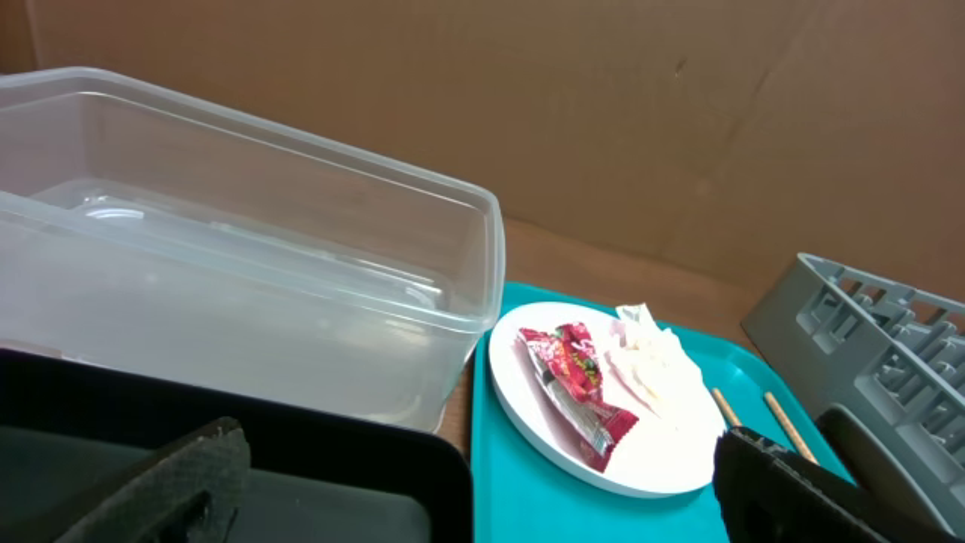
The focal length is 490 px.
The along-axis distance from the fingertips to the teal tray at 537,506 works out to 0.12 m.
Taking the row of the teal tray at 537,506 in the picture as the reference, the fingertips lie above it.
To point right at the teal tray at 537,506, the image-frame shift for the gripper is down.
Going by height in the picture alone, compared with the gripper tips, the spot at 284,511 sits lower.
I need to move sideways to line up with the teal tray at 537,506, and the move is 0.03 m to the right.
